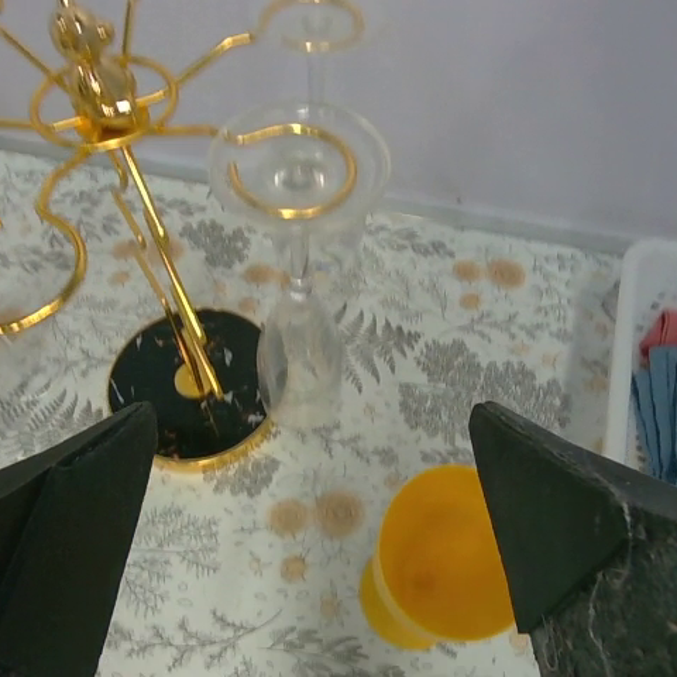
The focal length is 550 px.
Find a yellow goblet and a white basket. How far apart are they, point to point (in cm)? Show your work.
Yellow goblet: pixel (432, 588), depth ≈ 28.4 cm
White basket: pixel (667, 275), depth ≈ 46.8 cm
Offset in the image plane ≈ 30.4 cm
Depth offset = 46.8 - 28.4 = 18.4 cm
Distance = sqrt(offset in the image plane^2 + depth offset^2) = sqrt(30.4^2 + 18.4^2) = 35.5 cm
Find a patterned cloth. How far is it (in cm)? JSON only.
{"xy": [457, 318], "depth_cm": 54.3}
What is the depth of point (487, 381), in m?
0.506
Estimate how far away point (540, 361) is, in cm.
51.7
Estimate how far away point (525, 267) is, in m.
0.579
